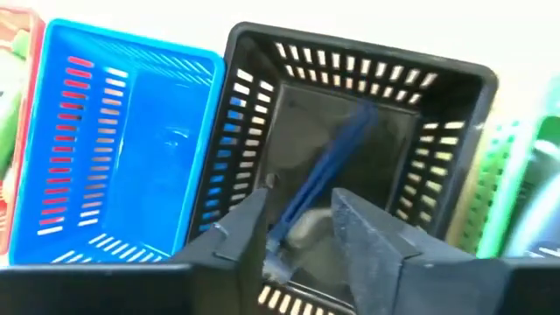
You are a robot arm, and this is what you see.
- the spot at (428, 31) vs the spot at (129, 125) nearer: The spot at (428, 31)
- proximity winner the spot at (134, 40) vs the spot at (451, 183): The spot at (451, 183)
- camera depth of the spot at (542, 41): 6 in
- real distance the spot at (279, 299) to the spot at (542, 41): 8 in
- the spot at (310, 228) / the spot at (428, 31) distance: 5 in
